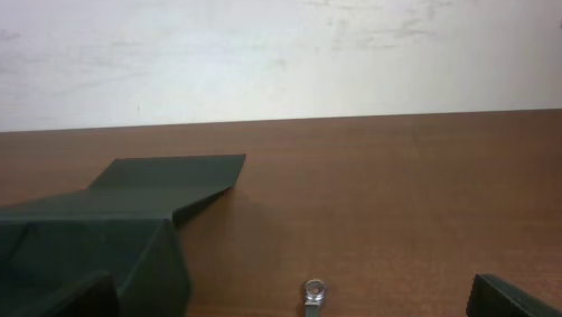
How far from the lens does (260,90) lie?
62.9 centimetres

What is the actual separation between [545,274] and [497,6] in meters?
0.397

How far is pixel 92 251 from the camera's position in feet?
1.079

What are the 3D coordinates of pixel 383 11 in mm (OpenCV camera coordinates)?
(156, -223, 545)

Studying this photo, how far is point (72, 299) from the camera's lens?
0.257 feet

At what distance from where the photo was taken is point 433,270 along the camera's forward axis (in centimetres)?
33.1

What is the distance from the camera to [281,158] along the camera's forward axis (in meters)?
0.531

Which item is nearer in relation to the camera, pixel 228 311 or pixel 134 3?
pixel 228 311

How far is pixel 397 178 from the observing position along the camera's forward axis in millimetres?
458

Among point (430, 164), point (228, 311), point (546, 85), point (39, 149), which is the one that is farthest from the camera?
point (39, 149)

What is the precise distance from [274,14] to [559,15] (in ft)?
1.382

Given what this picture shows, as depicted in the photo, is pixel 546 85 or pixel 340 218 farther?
pixel 546 85

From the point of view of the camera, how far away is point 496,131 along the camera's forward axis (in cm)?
53.8

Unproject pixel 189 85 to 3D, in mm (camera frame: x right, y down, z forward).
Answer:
(-158, -127, 638)

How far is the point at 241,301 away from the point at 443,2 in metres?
0.497

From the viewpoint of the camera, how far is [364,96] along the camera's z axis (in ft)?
2.016

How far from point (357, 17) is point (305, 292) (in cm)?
41.8
